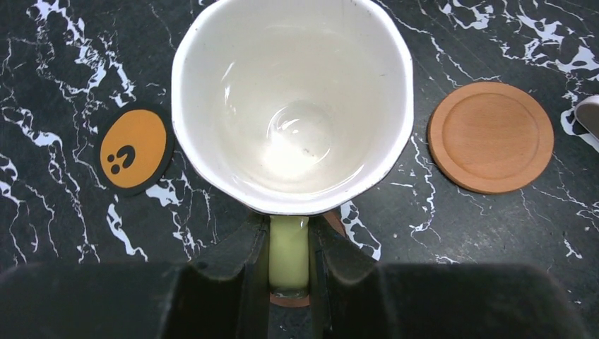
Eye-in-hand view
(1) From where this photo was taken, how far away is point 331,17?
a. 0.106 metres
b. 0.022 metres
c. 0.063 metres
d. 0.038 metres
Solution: a.
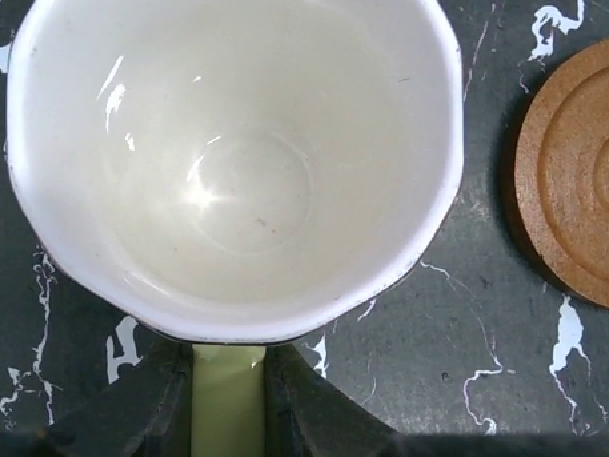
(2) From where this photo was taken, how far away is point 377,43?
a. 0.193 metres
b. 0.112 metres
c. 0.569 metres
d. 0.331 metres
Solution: b.
